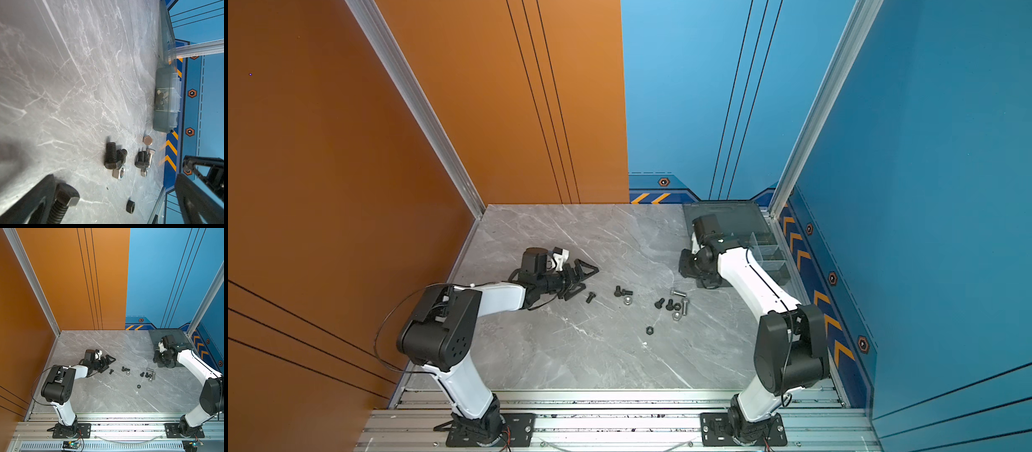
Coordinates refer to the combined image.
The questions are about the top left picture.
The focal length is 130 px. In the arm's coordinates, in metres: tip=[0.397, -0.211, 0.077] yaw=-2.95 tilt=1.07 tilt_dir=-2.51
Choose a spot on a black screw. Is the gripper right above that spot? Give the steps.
Black screw: at (62, 201)
Spot straight below the gripper: (61, 161)
Gap right in the image ~ -0.011 m
Gap up in the image ~ -0.026 m
Image right, in the arm's axes = (cos(yaw), sin(yaw)) = (cos(-2.95), sin(-2.95)) = (-0.982, -0.190)
Image up, in the arm's axes = (-sin(yaw), cos(yaw)) = (0.190, -0.982)
Move = gap right * image right + gap up * image up = -0.011 * (-0.982, -0.190) + (-0.026) * (0.190, -0.982) = (0.006, 0.028) m
Target = tip + move = (0.397, -0.211) + (0.006, 0.028) = (0.403, -0.183) m
Distance to move = sqrt(0.006**2 + 0.028**2) = 0.029 m
Lined up (within 0.02 m)? 0.029 >= 0.02, so no
